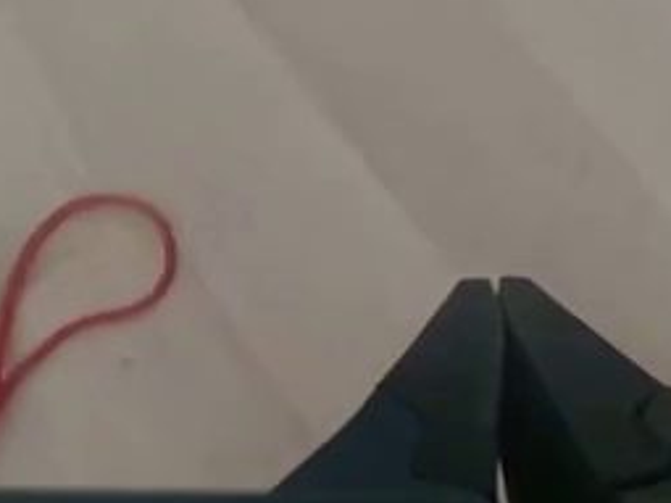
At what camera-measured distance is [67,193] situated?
0.207m

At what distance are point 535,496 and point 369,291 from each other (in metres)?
0.115

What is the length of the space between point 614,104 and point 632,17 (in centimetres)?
2.2

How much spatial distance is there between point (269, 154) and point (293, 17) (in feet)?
0.114

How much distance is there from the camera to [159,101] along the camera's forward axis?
20.8 cm

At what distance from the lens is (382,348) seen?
0.194 metres

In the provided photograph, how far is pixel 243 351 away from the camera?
197 millimetres

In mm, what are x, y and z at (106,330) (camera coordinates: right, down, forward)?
(-52, 18, 202)

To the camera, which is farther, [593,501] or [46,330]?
[46,330]

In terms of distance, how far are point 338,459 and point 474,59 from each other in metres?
0.152

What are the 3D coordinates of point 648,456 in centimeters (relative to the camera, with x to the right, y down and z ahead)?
(2.4, 1.5, 6.3)

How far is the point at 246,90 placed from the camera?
20.6 centimetres

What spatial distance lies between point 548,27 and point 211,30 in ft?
0.268

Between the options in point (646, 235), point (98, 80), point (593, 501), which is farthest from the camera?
point (98, 80)

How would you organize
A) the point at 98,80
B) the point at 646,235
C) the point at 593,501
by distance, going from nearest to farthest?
1. the point at 593,501
2. the point at 646,235
3. the point at 98,80

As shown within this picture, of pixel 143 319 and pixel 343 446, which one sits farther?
pixel 143 319

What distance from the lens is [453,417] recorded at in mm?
71

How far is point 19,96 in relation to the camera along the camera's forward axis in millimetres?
212

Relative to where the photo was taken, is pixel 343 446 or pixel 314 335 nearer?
pixel 343 446

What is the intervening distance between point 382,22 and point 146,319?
0.294 ft

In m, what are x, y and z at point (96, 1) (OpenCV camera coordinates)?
(-0.059, -0.062, 0.214)

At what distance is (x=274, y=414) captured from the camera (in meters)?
0.195

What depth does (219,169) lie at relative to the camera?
20.4 cm
